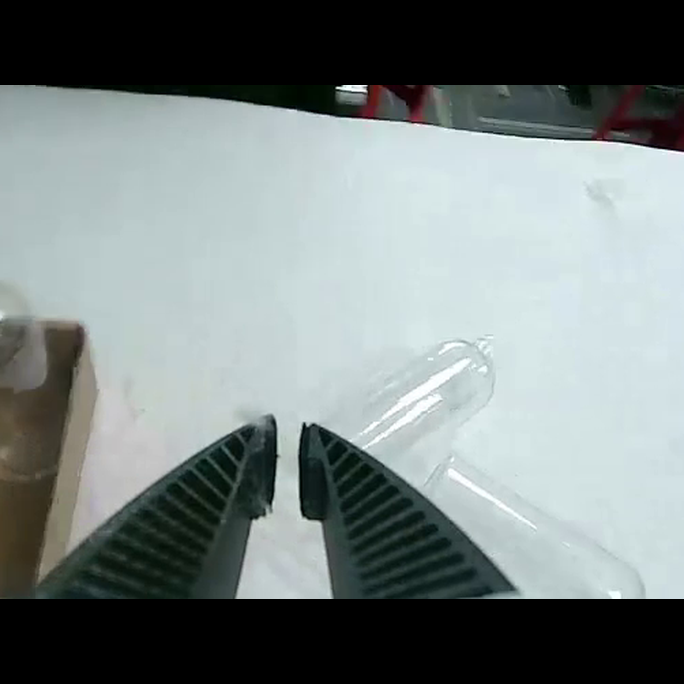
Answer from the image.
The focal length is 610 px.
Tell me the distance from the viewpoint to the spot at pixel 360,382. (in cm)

About 31.8 cm

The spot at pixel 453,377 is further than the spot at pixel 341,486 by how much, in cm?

About 21.2 cm

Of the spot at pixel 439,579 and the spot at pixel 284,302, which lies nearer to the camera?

The spot at pixel 439,579

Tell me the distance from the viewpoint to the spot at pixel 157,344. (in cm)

About 31.4 cm

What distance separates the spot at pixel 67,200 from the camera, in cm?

About 36.1 cm

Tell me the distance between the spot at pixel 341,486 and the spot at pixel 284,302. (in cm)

About 23.2 cm

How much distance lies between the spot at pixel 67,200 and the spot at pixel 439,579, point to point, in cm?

About 34.5 cm

